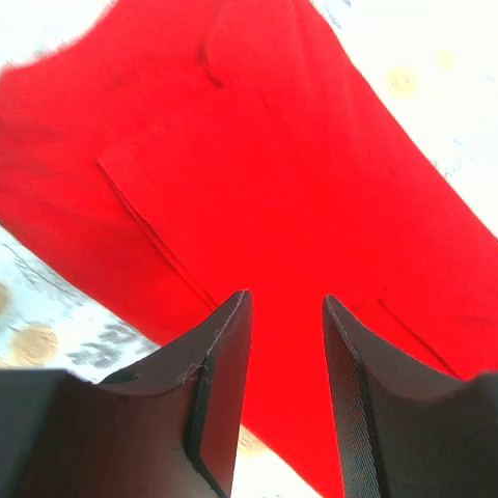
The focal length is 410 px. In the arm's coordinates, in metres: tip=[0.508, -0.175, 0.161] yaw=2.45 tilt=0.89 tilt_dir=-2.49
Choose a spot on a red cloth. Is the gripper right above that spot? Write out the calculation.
Red cloth: pixel (202, 153)
Going straight down, the gripper lands at: (233, 273)
Gap right in the image ≈ -0.021 m
Gap up in the image ≈ 0.083 m
Image right, in the arm's axes = (cos(yaw), sin(yaw)) = (cos(2.45), sin(2.45)) = (-0.770, 0.638)
Image up, in the arm's axes = (-sin(yaw), cos(yaw)) = (-0.638, -0.770)
Move = gap right · image right + gap up · image up = -0.021 · (-0.770, 0.638) + 0.083 · (-0.638, -0.770) = (-0.037, -0.077) m
New position = tip + move = (0.508, -0.175) + (-0.037, -0.077) = (0.471, -0.252) m
Distance to move = √((-0.037)² + (-0.077)²) = 0.085 m
Lined up (within 0.02 m)? 0.085 ≥ 0.02, so no
